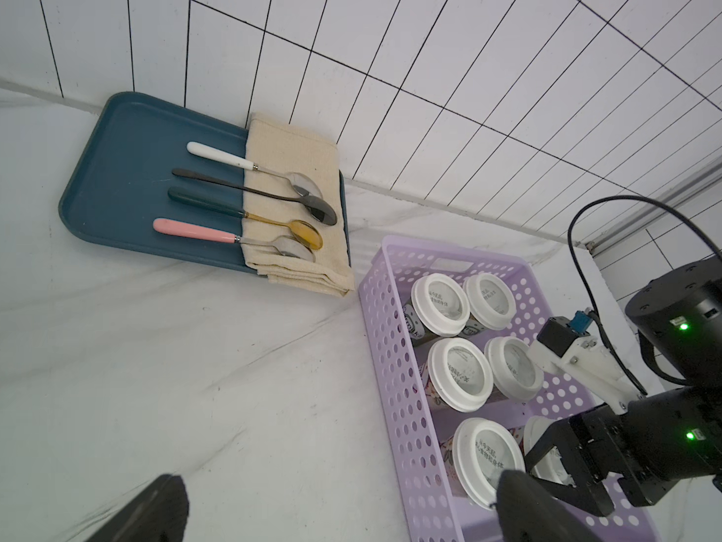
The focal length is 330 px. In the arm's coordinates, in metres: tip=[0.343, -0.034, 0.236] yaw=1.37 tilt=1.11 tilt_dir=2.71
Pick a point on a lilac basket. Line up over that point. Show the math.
Lilac basket: at (455, 530)
Going straight down, the gripper lands at: (214, 515)
Offset right in the picture ≈ 0.170 m
Offset up in the picture ≈ -0.010 m
Picture right, in the arm's axes = (cos(yaw), sin(yaw)) = (cos(1.37), sin(1.37)) = (0.199, 0.980)
Picture up, in the arm's axes = (-sin(yaw), cos(yaw)) = (-0.980, 0.199)
Move = offset right · picture right + offset up · picture up = 0.170 · (0.199, 0.980) + (-0.010) · (-0.980, 0.199) = (0.044, 0.165) m
Target = tip + move = (0.343, -0.034) + (0.044, 0.165) = (0.387, 0.131) m
Length of the move = √(0.044² + 0.165²) = 0.171 m
Lined up to begin with (within 0.02 m)? 0.171 ≥ 0.02, so no
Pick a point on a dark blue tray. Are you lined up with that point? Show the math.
Dark blue tray: at (113, 200)
Going straight down, the gripper lands at: (214, 515)
Offset right in the picture ≈ -0.154 m
Offset up in the picture ≈ 0.266 m
Picture right, in the arm's axes = (cos(yaw), sin(yaw)) = (cos(1.37), sin(1.37)) = (0.199, 0.980)
Picture up, in the arm's axes = (-sin(yaw), cos(yaw)) = (-0.980, 0.199)
Move = offset right · picture right + offset up · picture up = -0.154 · (0.199, 0.980) + 0.266 · (-0.980, 0.199) = (-0.291, -0.098) m
Target = tip + move = (0.343, -0.034) + (-0.291, -0.098) = (0.052, -0.132) m
Length of the move = √((-0.291)² + (-0.098)²) = 0.307 m
Lined up (within 0.02 m)? 0.307 ≥ 0.02, so no
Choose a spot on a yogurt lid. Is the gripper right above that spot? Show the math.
Yogurt lid: at (487, 292)
Going straight down, the gripper lands at: (214, 515)
Offset right in the picture ≈ 0.281 m
Offset up in the picture ≈ 0.226 m
Picture right, in the arm's axes = (cos(yaw), sin(yaw)) = (cos(1.37), sin(1.37)) = (0.199, 0.980)
Picture up, in the arm's axes = (-sin(yaw), cos(yaw)) = (-0.980, 0.199)
Move = offset right · picture right + offset up · picture up = 0.281 · (0.199, 0.980) + 0.226 · (-0.980, 0.199) = (-0.166, 0.320) m
Target = tip + move = (0.343, -0.034) + (-0.166, 0.320) = (0.177, 0.286) m
Length of the move = √((-0.166)² + 0.320²) = 0.360 m
Lined up (within 0.02 m)? 0.360 ≥ 0.02, so no
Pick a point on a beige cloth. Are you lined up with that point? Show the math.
Beige cloth: at (284, 149)
Going straight down, the gripper lands at: (214, 515)
Offset right in the picture ≈ 0.014 m
Offset up in the picture ≈ 0.409 m
Picture right, in the arm's axes = (cos(yaw), sin(yaw)) = (cos(1.37), sin(1.37)) = (0.199, 0.980)
Picture up, in the arm's axes = (-sin(yaw), cos(yaw)) = (-0.980, 0.199)
Move = offset right · picture right + offset up · picture up = 0.014 · (0.199, 0.980) + 0.409 · (-0.980, 0.199) = (-0.398, 0.095) m
Target = tip + move = (0.343, -0.034) + (-0.398, 0.095) = (-0.055, 0.061) m
Length of the move = √((-0.398)² + 0.095²) = 0.409 m
Lined up (within 0.02 m)? 0.409 ≥ 0.02, so no
